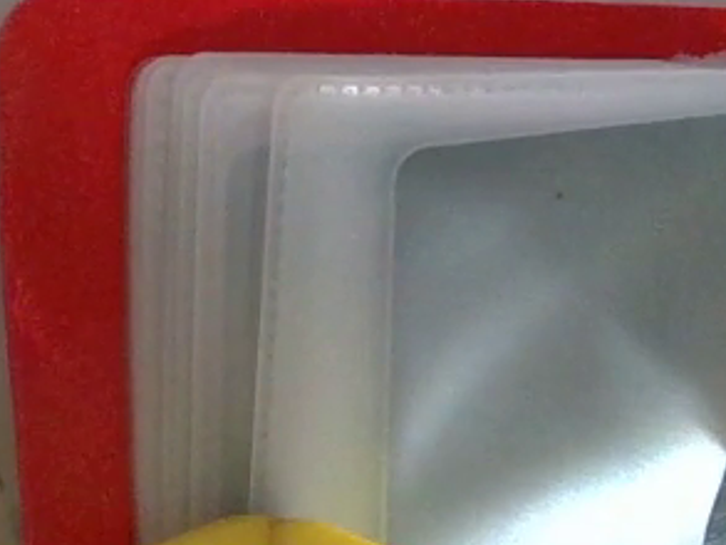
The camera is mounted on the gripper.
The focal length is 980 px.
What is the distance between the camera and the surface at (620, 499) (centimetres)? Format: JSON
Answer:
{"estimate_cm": 12.1}
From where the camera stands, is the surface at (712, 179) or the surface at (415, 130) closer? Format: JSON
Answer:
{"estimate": "surface at (415, 130)"}
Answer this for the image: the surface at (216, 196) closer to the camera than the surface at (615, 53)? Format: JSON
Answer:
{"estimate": true}
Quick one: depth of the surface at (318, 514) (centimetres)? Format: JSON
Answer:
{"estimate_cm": 9.8}
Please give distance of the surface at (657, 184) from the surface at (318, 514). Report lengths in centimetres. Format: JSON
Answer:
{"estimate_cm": 5.2}
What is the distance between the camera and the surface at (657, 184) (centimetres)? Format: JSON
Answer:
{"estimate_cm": 11.1}
